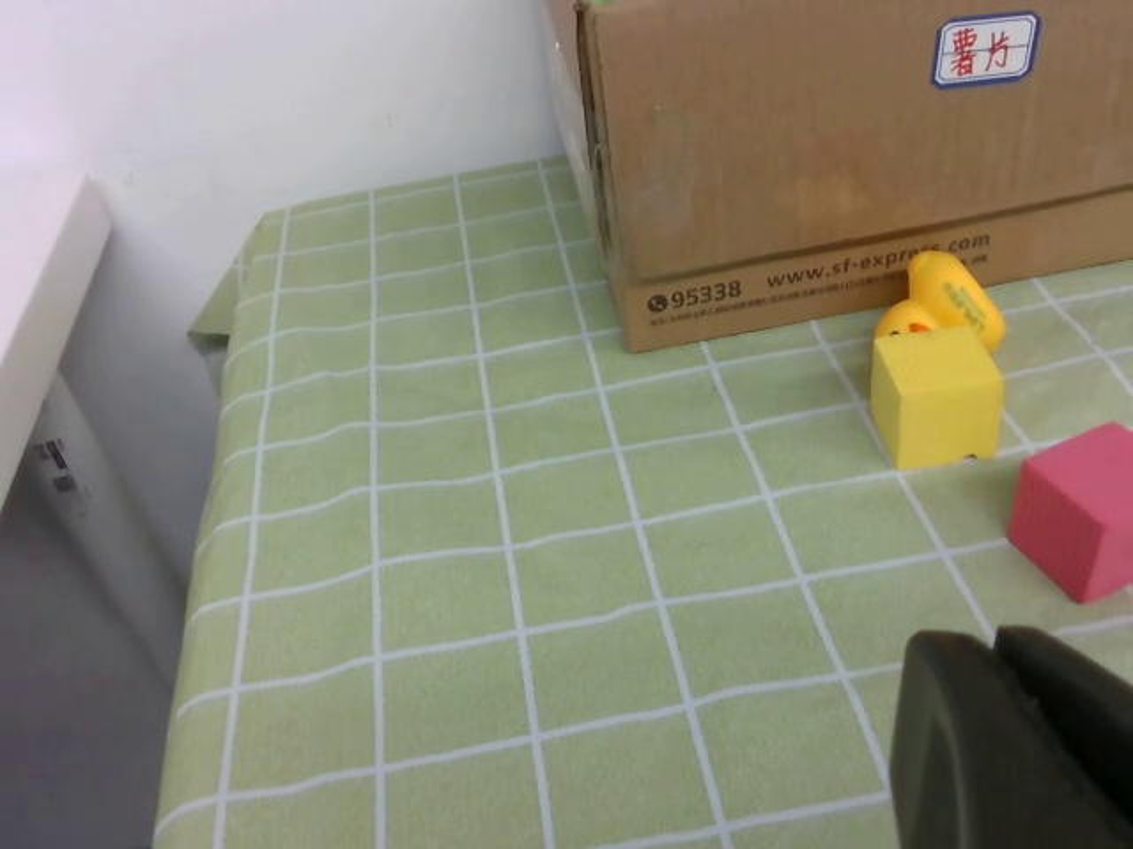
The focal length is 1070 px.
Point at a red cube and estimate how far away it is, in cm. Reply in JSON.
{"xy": [1071, 517], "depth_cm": 34.2}
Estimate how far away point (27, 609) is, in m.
0.78
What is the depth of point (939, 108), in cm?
41.4
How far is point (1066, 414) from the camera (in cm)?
42.1
